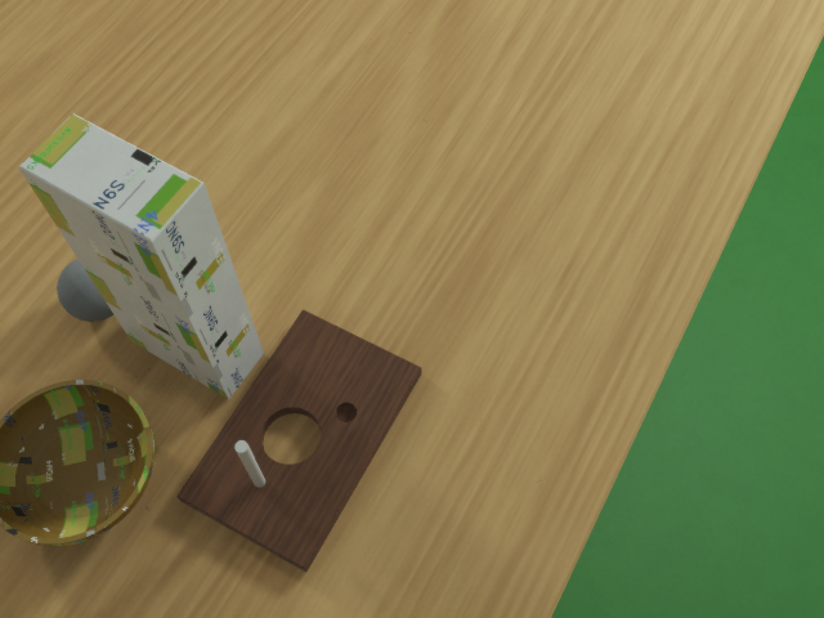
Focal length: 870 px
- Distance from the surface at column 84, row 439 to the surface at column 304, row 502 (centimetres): 14.6
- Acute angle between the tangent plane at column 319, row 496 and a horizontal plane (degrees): 0
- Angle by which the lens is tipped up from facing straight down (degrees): 28
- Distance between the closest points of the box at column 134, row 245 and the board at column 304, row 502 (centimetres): 0.9
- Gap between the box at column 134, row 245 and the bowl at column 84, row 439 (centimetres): 3.6
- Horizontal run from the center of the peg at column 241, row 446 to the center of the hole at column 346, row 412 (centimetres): 6.7
